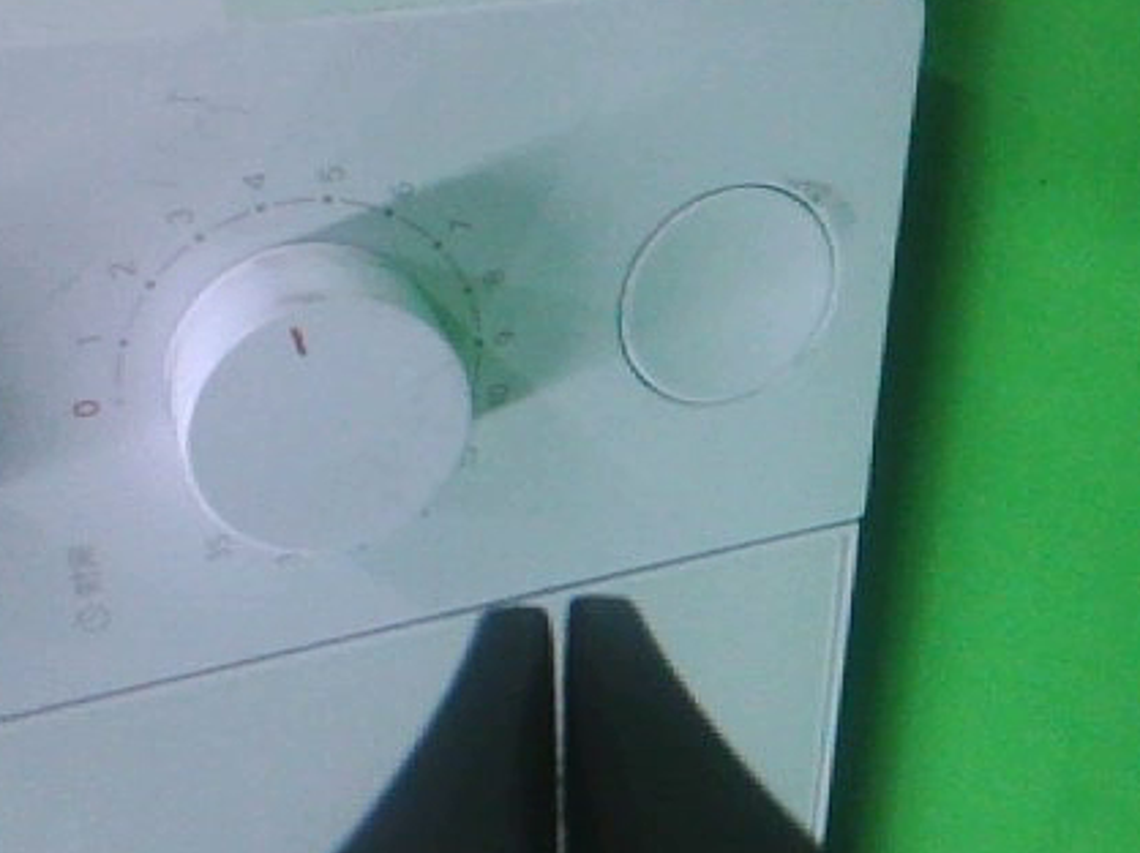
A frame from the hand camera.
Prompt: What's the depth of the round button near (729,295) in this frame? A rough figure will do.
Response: Maybe 20 centimetres.

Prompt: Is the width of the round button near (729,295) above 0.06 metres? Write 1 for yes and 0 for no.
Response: 0

